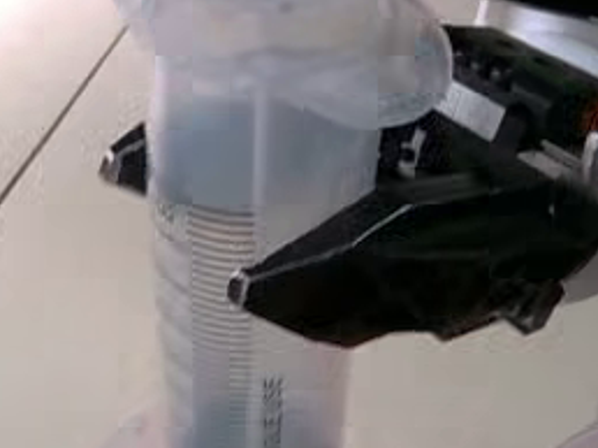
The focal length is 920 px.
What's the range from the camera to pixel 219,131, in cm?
14.8 cm.

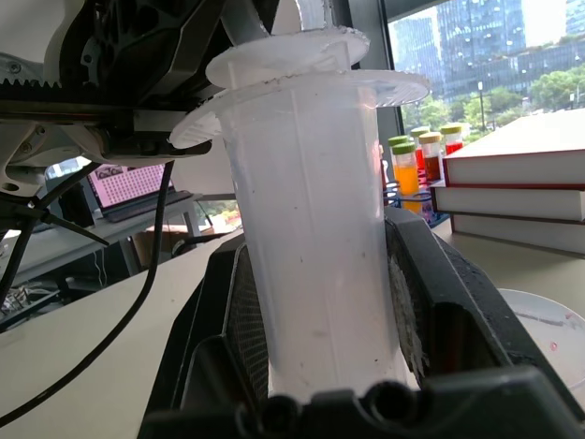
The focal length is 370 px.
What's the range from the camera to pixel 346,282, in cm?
8.1 cm.

